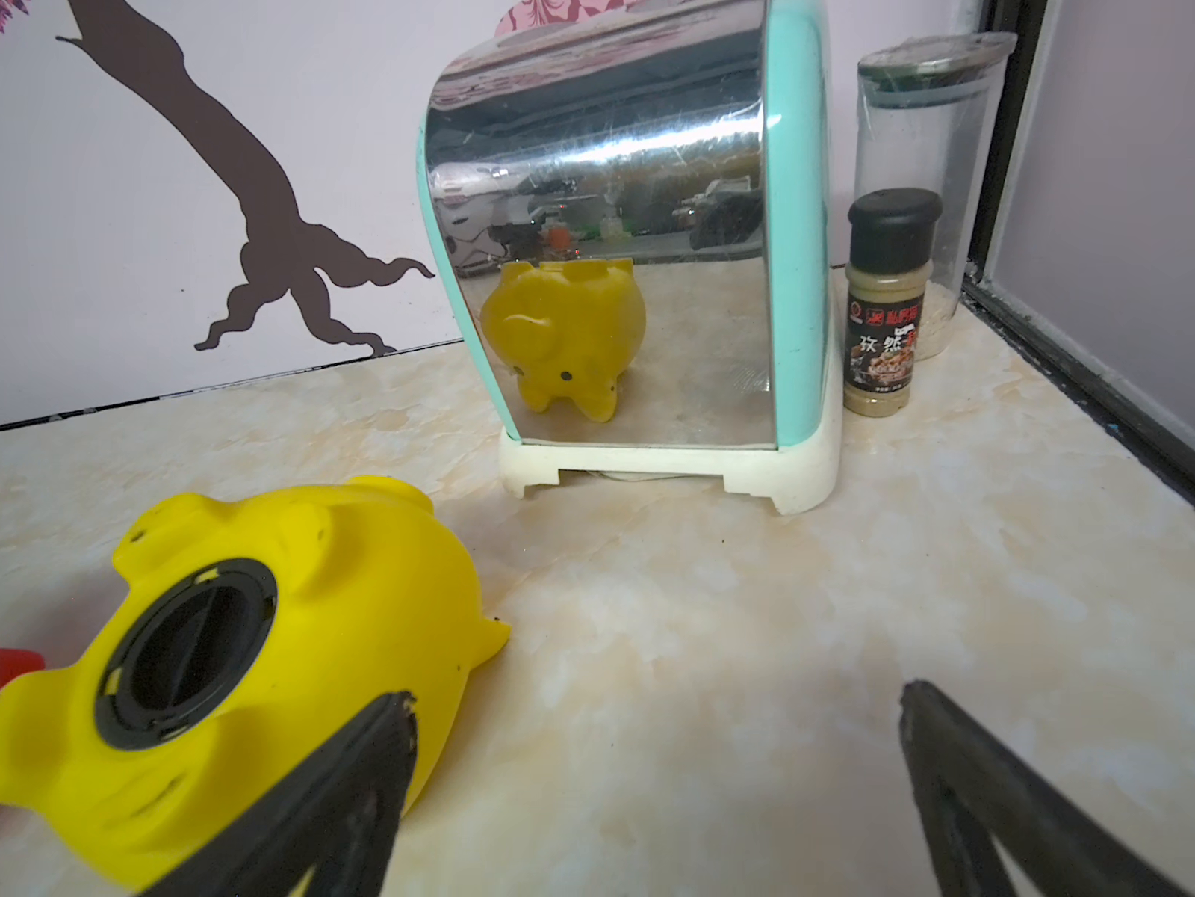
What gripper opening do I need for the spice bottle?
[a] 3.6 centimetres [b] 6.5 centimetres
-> [a] 3.6 centimetres
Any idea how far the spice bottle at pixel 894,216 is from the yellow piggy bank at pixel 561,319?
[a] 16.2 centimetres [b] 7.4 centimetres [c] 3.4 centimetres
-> [a] 16.2 centimetres
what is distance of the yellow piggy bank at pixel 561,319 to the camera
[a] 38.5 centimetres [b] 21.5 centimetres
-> [b] 21.5 centimetres
